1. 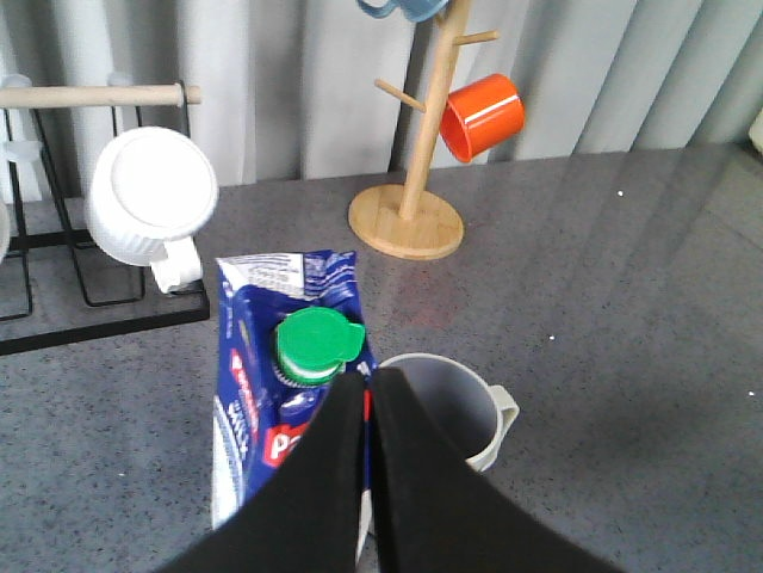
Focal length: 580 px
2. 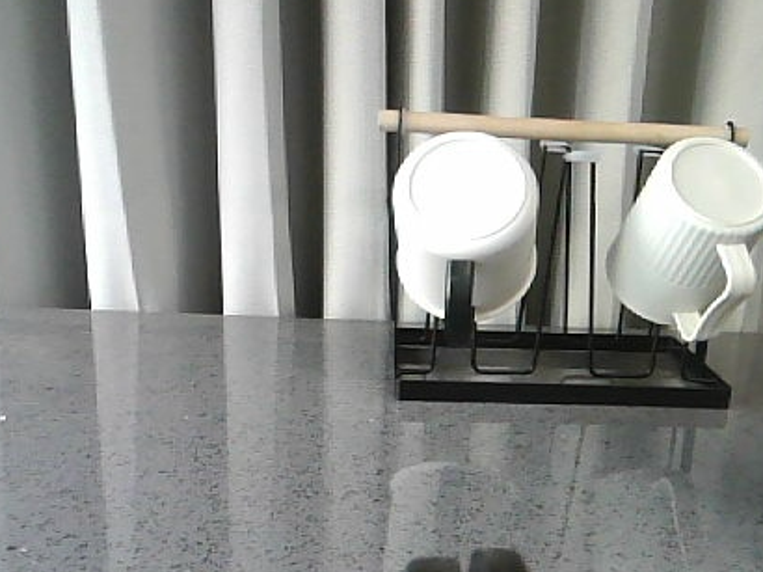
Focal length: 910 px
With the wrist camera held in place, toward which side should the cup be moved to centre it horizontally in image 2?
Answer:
Left
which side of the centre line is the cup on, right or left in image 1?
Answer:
Left
